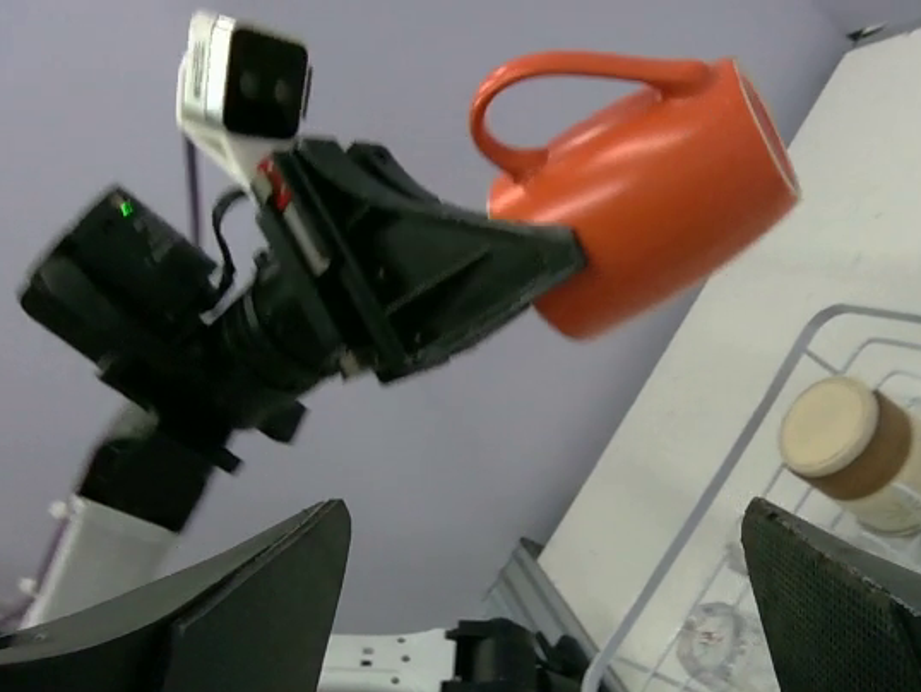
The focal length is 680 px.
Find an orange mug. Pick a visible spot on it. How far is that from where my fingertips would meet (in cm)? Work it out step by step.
Where the fingertips would meet: at (541, 503), depth ~ 14.9 cm
Orange mug: at (673, 178), depth ~ 24.1 cm
Ahead = object depth - fingertip depth = 24.1 - 14.9 = 9.2 cm
Right of the fingertips ~ 4.6 cm
Down from the fingertips ~ -10.5 cm
Distance = sqrt(ahead**2 + right**2 + down**2) = sqrt(9.2**2 + 4.6**2 + (-10.5)**2) = 14.7 cm
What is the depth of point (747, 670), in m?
0.388
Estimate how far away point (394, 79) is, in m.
0.652
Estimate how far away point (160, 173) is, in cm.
60.9
